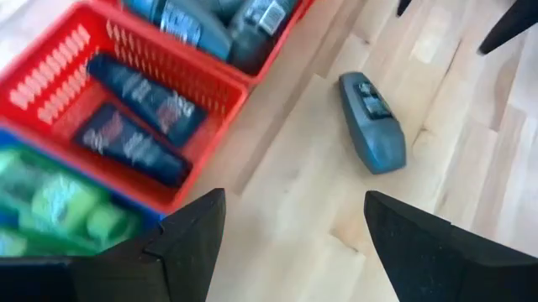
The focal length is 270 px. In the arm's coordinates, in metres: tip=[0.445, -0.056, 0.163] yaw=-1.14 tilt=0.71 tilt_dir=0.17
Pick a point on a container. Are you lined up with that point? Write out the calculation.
Container: pixel (375, 132)
Going straight down, the gripper lands at: (248, 227)
Offset right in the image ≈ 0.107 m
Offset up in the image ≈ 0.081 m
Image right, in the arm's axes = (cos(yaw), sin(yaw)) = (cos(-1.14), sin(-1.14)) = (0.418, -0.909)
Image up, in the arm's axes = (-sin(yaw), cos(yaw)) = (0.909, 0.418)
Move = offset right × image right + offset up × image up = 0.107 × (0.418, -0.909) + 0.081 × (0.909, 0.418) = (0.118, -0.063) m
Goal = tip + move = (0.445, -0.056) + (0.118, -0.063) = (0.563, -0.119) m
Length of the move = √(0.118² + (-0.063)²) = 0.134 m
Lined up (within 0.02 m)? 0.134 ≥ 0.02, so no
